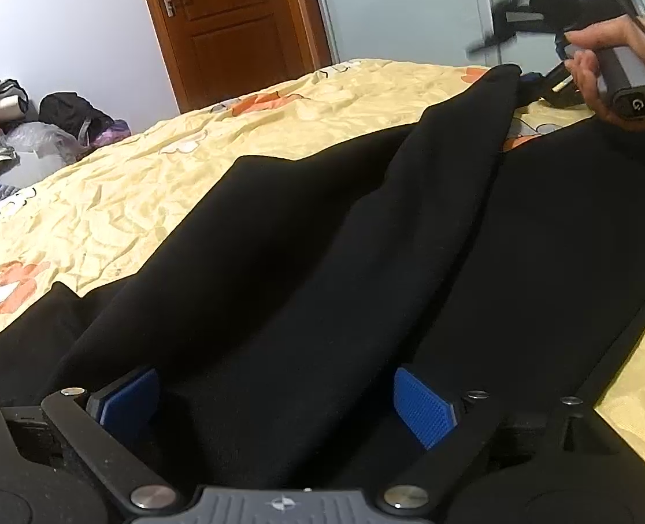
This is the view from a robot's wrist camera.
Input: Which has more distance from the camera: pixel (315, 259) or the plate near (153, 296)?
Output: No plate in view, so I can't say.
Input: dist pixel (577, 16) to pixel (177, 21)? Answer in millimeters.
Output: 2392 mm
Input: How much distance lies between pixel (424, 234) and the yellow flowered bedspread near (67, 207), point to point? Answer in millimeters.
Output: 400 mm
